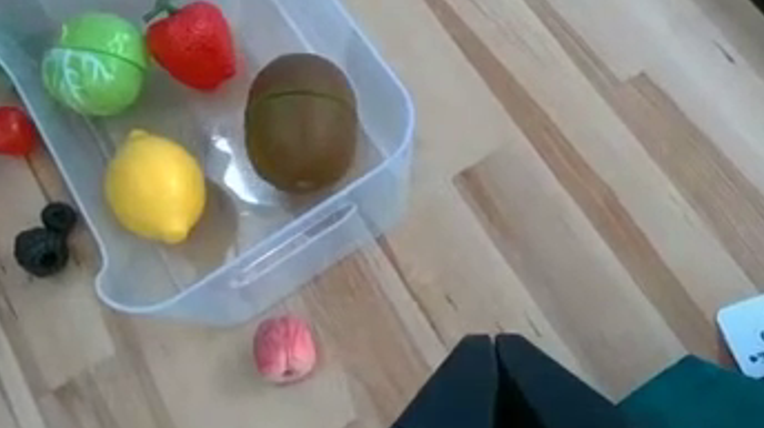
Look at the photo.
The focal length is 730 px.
Operator: If this photo were rotated 180 degrees, which would then sit nearer the top edge, the strawberry at (x=194, y=45) or the pink fruit at (x=285, y=351)?
Robot: the pink fruit
Operator: Is the green ball most distant from the right or left edge of the photo?
Robot: right
Operator: In OpenGL-style texture coordinates with v = 0 at the bottom of the image, which has the smaller v, the pink fruit at (x=285, y=351) or the strawberry at (x=194, y=45)?
Robot: the pink fruit
Operator: If I exchange the positions of the green ball and the brown kiwi, which way does the brown kiwi travel in this photo, left or right?
Robot: left
Operator: If I put my fingers on the left side of the yellow lemon, from the camera's view, are they between the yellow lemon and the brown kiwi?
Robot: no
Operator: Rotating the image by a half turn, which half holds the yellow lemon, right or left?
Robot: right
